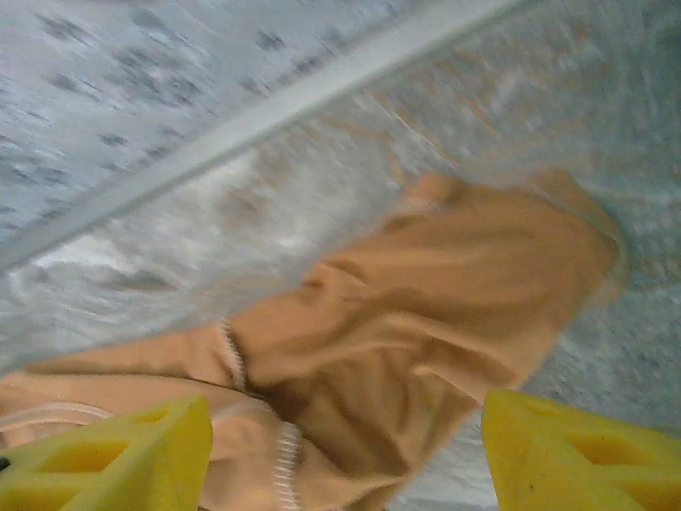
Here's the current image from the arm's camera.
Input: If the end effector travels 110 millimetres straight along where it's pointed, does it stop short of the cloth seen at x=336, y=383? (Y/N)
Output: N.
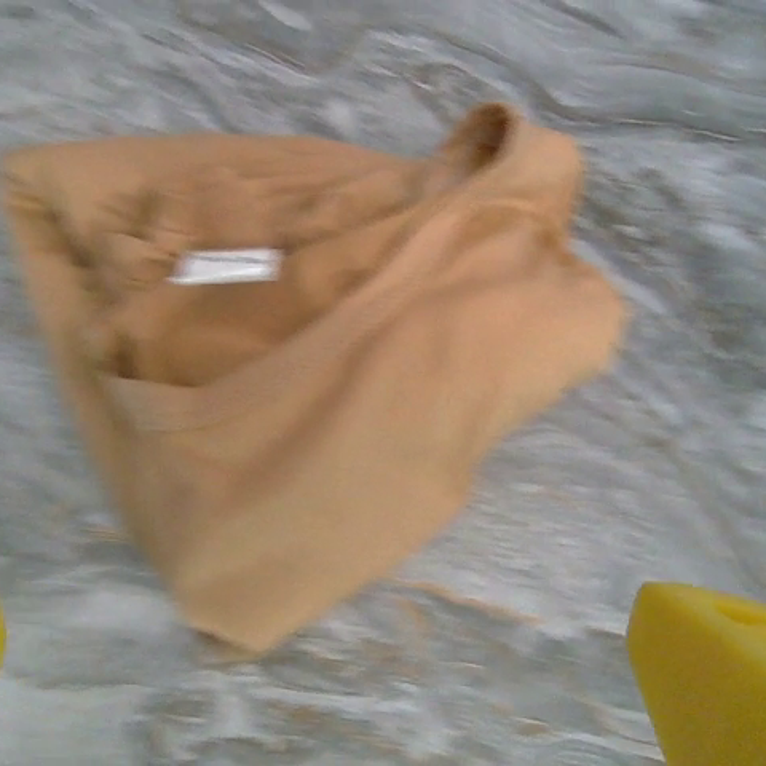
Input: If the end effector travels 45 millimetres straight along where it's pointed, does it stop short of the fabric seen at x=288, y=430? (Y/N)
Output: Y.
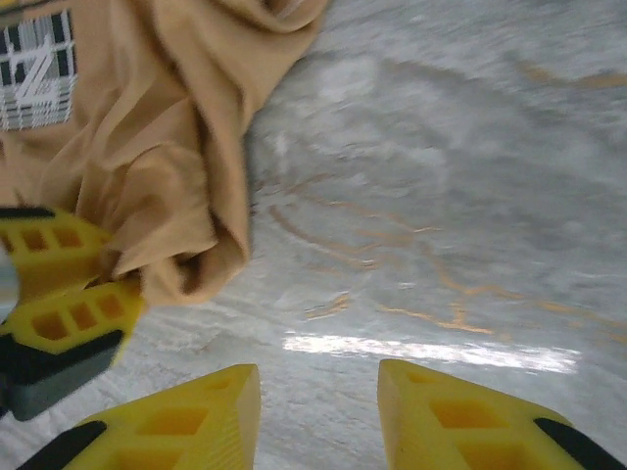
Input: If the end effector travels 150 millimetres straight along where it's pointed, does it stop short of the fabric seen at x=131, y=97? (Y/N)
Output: N.
